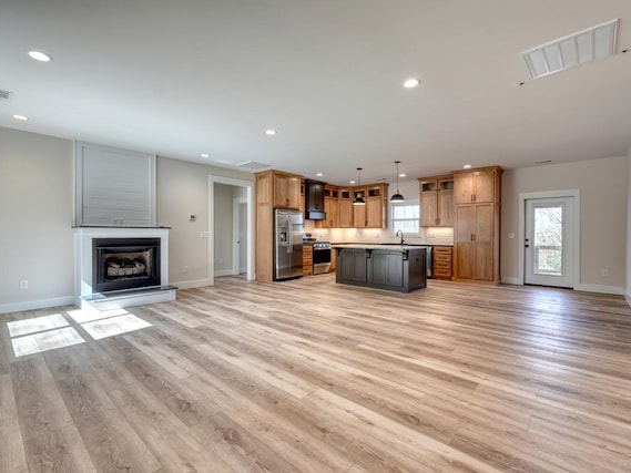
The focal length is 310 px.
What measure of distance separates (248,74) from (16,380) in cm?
330

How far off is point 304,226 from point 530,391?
24.1 feet

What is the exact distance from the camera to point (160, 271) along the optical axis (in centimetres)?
567

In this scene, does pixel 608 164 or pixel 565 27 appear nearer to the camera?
pixel 565 27

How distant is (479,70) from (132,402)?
3958 millimetres

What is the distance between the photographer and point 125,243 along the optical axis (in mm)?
5271

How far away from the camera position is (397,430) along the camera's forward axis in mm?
1885

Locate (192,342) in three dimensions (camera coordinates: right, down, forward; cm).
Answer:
(-134, 116, 335)

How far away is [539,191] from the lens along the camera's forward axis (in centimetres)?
706

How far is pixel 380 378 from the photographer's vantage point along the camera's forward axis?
255 cm

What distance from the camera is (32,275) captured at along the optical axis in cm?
476

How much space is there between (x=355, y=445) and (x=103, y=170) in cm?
590

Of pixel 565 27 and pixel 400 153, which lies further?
pixel 400 153

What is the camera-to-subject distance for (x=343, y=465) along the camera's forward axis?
1589 millimetres

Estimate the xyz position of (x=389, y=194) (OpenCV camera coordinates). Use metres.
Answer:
(2.27, -1.29, 9.55)

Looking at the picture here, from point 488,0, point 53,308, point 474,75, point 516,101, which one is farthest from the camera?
point 53,308

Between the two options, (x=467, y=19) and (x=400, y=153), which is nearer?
(x=467, y=19)

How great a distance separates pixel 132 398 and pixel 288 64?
2.99m

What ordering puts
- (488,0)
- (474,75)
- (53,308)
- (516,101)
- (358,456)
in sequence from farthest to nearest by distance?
1. (53,308)
2. (516,101)
3. (474,75)
4. (488,0)
5. (358,456)

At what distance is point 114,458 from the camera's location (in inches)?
64.4

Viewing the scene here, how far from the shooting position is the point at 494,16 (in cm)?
216

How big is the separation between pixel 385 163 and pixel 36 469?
21.7 feet

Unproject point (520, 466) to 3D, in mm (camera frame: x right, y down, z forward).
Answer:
(1043, 1173, 1593)
